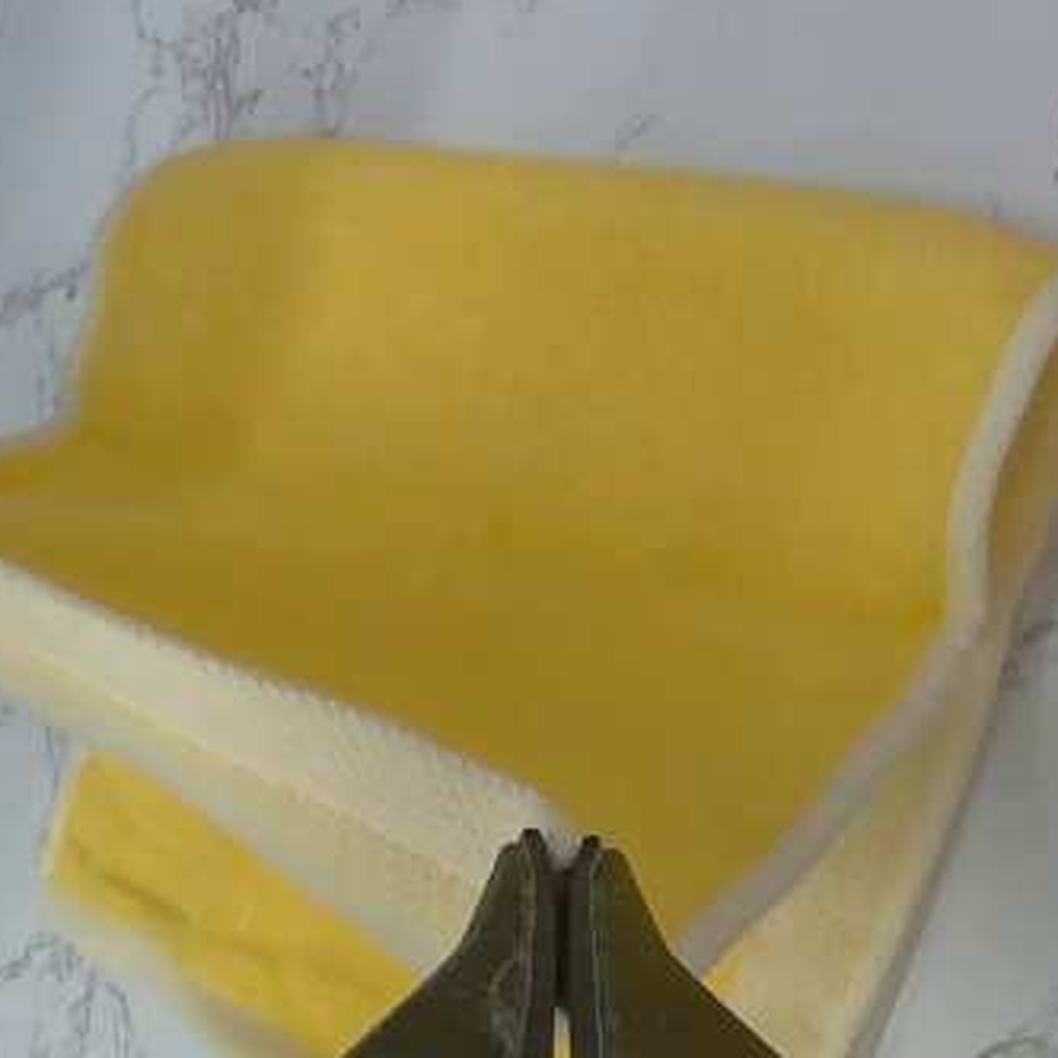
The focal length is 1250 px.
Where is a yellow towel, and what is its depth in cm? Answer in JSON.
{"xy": [473, 501], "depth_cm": 28.9}
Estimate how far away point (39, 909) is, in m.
0.373
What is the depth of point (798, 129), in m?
0.270
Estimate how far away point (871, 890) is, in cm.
24.6
